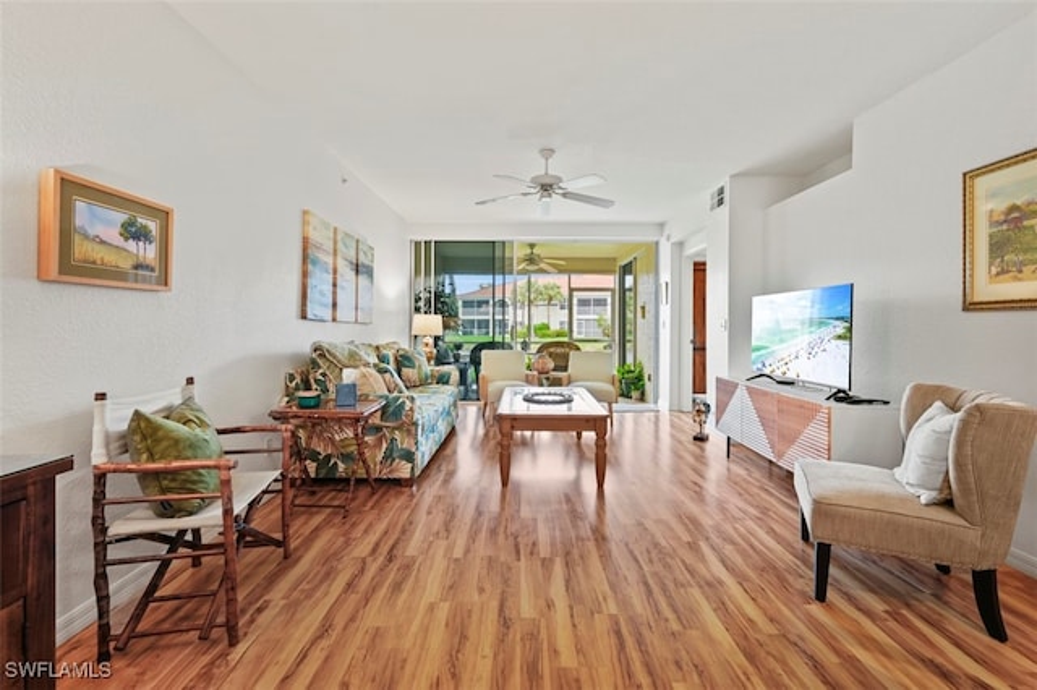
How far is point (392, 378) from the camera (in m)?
4.152
